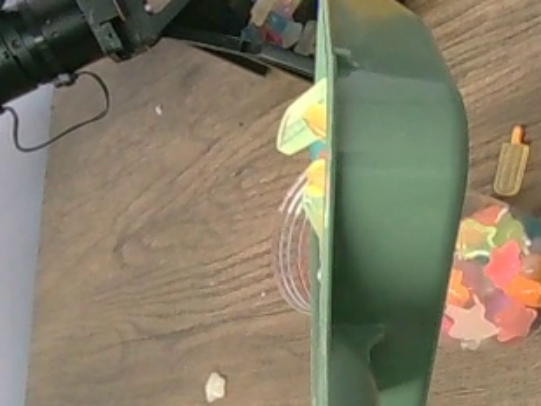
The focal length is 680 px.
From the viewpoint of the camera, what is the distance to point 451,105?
11.0 centimetres

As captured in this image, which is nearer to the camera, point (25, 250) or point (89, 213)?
point (89, 213)

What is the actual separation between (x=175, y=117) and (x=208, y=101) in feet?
0.180

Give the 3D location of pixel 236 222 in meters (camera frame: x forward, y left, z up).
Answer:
(0.541, 0.025, -0.016)

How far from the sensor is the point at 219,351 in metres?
0.524

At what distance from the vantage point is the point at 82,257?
75.9 cm

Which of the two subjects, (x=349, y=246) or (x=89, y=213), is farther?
(x=89, y=213)

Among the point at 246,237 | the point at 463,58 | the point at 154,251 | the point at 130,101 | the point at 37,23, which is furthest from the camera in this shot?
the point at 130,101

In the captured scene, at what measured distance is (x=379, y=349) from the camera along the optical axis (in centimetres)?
12.3

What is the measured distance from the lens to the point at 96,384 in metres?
0.672

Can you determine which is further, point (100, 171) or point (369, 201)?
point (100, 171)

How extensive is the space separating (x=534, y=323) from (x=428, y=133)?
228mm

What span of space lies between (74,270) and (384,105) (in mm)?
709

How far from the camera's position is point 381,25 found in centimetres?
13.0

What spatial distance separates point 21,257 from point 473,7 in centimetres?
69.5

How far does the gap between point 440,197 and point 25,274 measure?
86.7 centimetres

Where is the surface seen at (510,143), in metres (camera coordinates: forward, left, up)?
(0.351, -0.127, 0.031)

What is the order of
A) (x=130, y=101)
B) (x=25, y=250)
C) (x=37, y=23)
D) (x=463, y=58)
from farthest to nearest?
(x=25, y=250), (x=130, y=101), (x=37, y=23), (x=463, y=58)

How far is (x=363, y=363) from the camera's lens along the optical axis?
0.352 feet

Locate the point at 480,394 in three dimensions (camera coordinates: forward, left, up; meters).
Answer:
(0.334, -0.108, -0.099)

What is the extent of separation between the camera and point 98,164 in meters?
0.779

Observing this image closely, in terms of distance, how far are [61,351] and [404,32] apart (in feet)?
2.302

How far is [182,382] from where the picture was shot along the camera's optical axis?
555 mm
